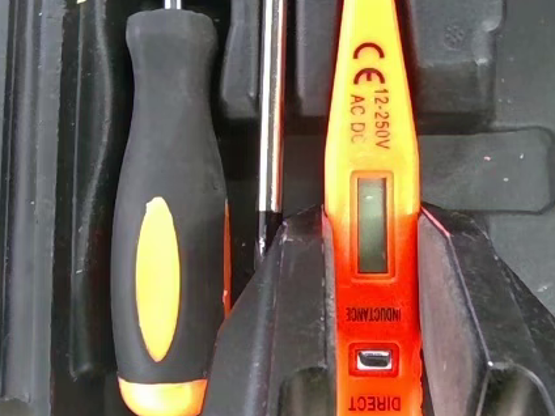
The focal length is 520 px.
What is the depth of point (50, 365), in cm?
9.5
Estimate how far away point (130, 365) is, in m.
0.099
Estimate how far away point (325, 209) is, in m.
0.096
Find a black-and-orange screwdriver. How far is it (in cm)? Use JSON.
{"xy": [169, 258], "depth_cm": 9.7}
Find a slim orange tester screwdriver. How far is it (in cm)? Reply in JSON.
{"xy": [371, 147], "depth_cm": 9.3}
